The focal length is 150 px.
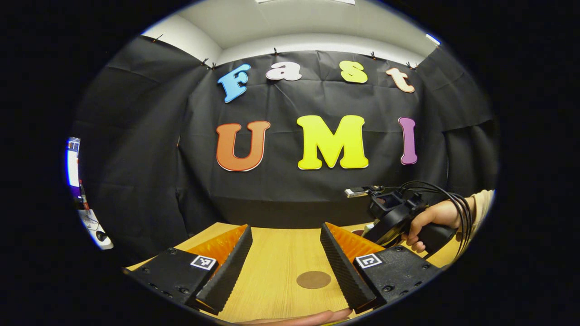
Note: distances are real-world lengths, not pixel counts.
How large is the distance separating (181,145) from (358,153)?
0.871 m

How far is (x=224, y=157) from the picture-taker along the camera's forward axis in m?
0.648

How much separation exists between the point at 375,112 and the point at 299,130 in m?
0.440

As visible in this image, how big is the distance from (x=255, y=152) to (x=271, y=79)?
488mm

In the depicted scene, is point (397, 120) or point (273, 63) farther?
point (273, 63)

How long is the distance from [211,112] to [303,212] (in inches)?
29.38

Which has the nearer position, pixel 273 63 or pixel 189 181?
pixel 189 181

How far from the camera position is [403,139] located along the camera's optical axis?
23.15 inches

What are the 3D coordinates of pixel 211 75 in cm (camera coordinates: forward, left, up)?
(67.3, 51.0, 68.9)

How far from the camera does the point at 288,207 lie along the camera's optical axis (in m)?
0.628

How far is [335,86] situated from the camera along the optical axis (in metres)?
0.655

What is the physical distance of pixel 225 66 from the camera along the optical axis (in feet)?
2.293

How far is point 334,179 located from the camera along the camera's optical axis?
0.627m

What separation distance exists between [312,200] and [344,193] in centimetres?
15.1

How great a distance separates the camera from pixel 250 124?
2.157 ft

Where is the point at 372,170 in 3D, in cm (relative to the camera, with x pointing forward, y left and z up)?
(61.7, -40.6, -1.8)

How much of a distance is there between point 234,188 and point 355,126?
672 mm

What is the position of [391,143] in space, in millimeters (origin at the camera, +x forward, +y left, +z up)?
(595, -525, 133)

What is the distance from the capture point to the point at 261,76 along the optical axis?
0.684 m

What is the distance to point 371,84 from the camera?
61.8 centimetres
